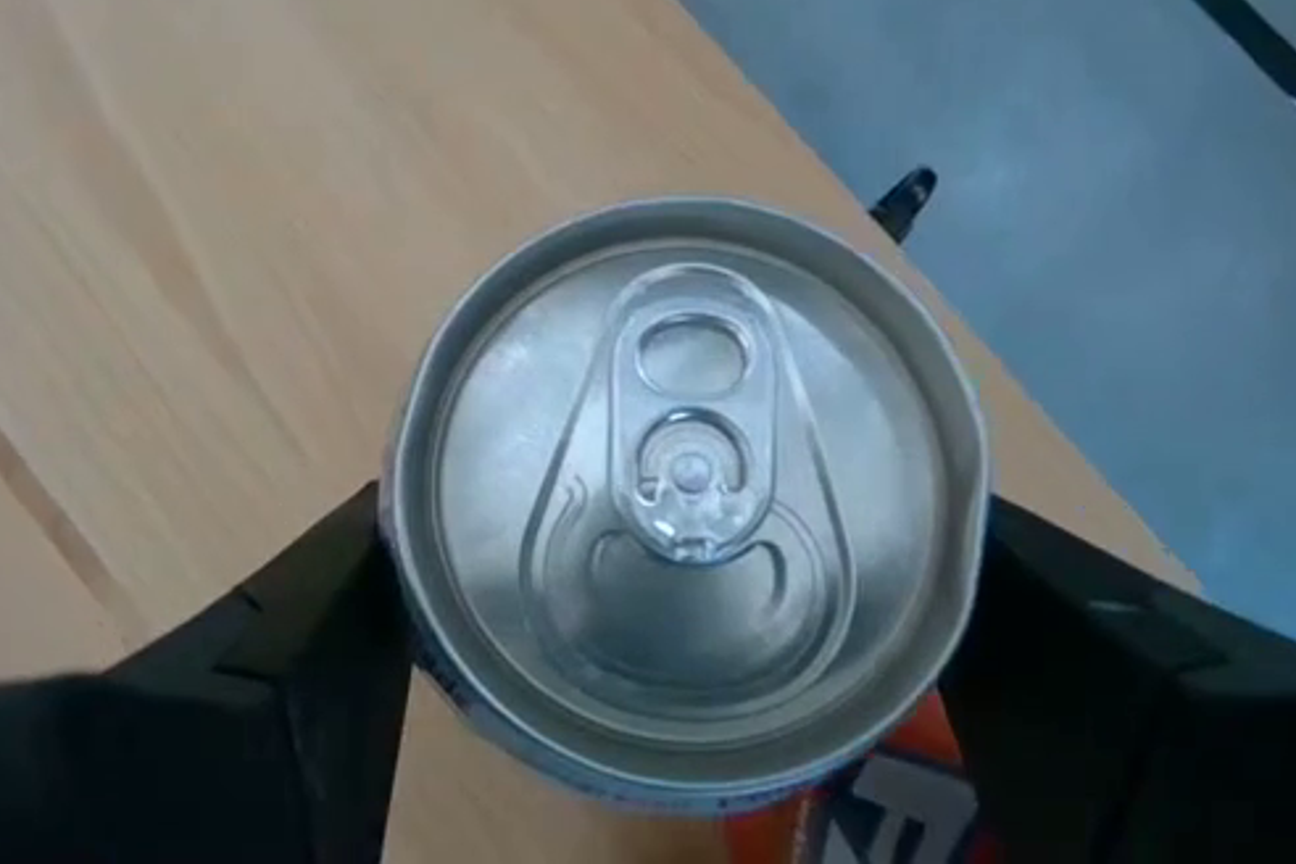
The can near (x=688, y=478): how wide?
6 cm
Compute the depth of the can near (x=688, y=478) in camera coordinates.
8 cm
